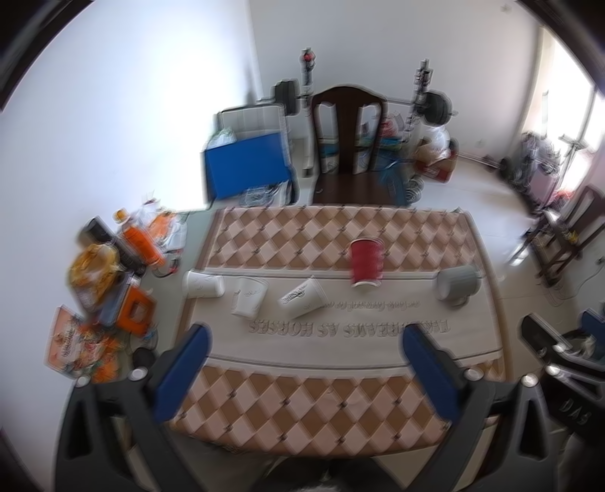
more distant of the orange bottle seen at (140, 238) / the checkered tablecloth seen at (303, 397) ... the orange bottle
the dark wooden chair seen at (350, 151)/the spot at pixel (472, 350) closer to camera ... the spot at pixel (472, 350)
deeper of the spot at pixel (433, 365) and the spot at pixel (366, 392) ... the spot at pixel (366, 392)
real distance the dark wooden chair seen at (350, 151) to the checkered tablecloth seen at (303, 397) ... 127.1 centimeters
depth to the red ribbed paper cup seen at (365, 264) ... 53.3 centimeters
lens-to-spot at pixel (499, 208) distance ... 170.8 centimeters
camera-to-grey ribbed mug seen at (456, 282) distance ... 47.7 centimeters
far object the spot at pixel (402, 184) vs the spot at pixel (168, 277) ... the spot at pixel (402, 184)
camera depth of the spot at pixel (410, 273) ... 58.4 centimeters
